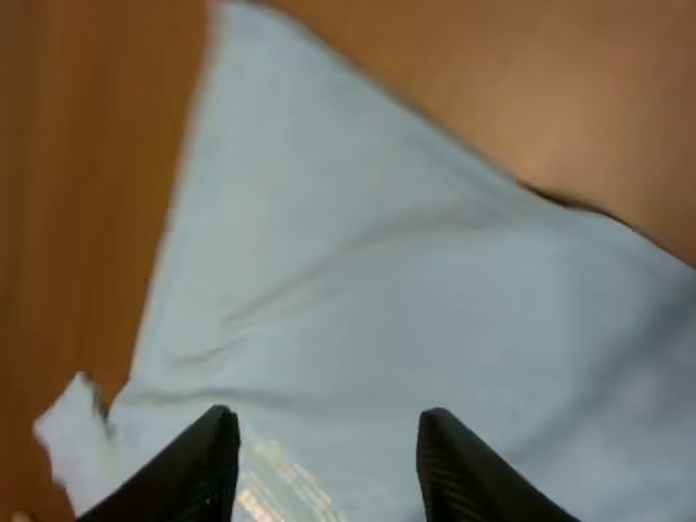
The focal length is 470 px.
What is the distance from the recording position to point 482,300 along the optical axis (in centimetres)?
22.9

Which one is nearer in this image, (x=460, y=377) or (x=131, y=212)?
(x=460, y=377)

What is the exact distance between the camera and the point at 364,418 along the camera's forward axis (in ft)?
0.935

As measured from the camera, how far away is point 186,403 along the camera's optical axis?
1.292 feet

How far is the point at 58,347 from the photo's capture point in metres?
0.525

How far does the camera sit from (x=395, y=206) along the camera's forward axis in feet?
0.805

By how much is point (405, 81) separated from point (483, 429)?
178 mm

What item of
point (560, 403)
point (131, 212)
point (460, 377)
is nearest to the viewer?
point (560, 403)

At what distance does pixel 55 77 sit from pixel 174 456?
0.464m

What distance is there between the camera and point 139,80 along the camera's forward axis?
0.345 meters

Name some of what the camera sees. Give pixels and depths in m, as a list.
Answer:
- blue cloth (448, 290): 0.238 m

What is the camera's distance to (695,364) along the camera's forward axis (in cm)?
18.6

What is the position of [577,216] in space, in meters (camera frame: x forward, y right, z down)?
(0.198, 0.095, -0.018)

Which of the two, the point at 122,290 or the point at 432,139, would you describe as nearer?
the point at 432,139

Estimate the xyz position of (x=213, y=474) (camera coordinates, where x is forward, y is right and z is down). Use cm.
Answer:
(7.7, -2.2, 3.6)

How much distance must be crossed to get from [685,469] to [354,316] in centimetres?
16.3

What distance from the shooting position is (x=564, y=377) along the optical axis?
214 millimetres

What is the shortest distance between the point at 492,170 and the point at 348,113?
82 millimetres
